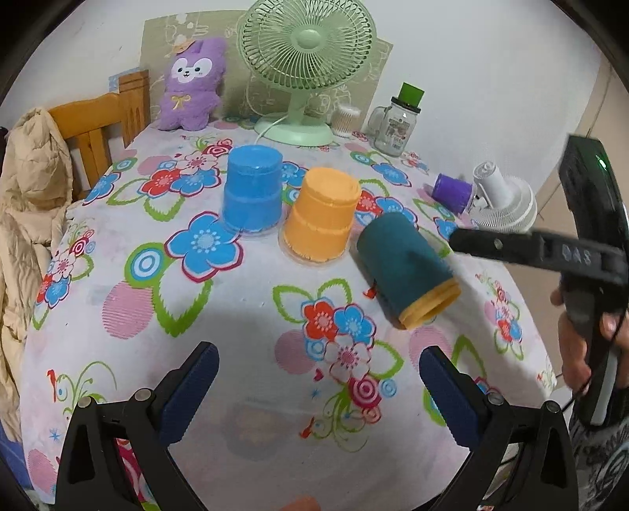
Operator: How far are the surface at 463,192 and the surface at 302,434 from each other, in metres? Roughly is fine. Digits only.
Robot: 0.45
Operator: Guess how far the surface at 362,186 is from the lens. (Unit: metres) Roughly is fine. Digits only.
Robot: 0.38
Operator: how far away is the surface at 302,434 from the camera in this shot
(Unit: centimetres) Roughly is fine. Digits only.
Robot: 15
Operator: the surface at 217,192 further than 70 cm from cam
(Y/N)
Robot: N
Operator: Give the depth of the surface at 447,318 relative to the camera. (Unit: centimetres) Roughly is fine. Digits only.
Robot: 25
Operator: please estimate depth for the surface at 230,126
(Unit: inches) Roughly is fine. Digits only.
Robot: 17
